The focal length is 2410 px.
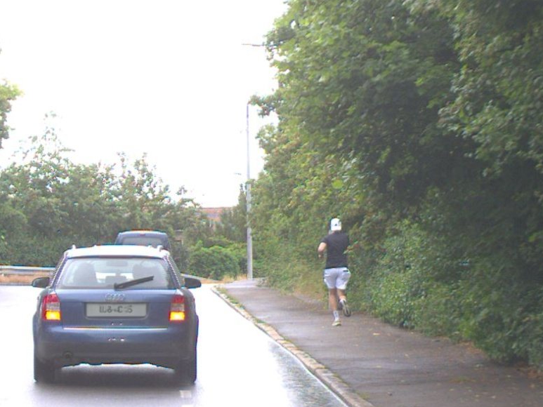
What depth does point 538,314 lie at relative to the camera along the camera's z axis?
2399 centimetres

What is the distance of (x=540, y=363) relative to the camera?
2638 centimetres

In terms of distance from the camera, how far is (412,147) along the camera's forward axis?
24539 mm

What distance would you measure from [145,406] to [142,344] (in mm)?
2238

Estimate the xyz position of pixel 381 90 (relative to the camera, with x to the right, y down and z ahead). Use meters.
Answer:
(1.05, -1.08, 23.32)

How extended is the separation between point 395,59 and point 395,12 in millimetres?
1034

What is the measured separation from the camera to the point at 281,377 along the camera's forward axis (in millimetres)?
26363

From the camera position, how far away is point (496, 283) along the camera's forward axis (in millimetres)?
27580

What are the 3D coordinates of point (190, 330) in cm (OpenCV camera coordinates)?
(-81, 127, 2417)

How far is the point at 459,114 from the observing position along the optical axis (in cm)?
2373

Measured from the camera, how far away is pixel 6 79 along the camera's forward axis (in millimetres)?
72885

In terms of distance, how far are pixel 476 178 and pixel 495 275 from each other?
291cm

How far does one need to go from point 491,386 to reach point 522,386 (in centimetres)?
33

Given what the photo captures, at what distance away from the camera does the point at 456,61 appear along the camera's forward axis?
81.1 feet

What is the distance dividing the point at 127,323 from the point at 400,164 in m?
3.66

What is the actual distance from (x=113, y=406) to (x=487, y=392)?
3.59 metres

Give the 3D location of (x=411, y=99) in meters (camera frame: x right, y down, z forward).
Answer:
(1.35, -0.99, 23.40)

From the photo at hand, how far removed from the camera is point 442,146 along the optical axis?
23.1 m
